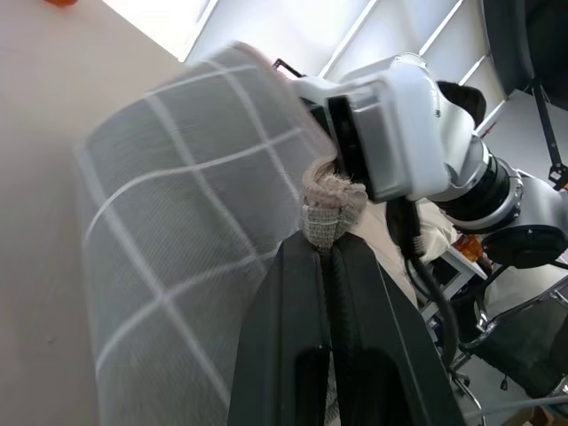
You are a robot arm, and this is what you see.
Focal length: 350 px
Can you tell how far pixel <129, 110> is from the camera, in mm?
Around 165 mm
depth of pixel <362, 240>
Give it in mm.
Around 84 mm
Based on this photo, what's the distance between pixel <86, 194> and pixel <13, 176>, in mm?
Around 44 mm
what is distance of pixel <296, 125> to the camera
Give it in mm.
Around 148 mm
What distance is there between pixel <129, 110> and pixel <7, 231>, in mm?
Around 73 mm
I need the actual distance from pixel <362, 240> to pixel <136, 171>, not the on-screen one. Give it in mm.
Around 103 mm
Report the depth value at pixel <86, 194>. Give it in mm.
Around 154 mm
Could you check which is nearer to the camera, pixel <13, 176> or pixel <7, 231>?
Pixel <7, 231>
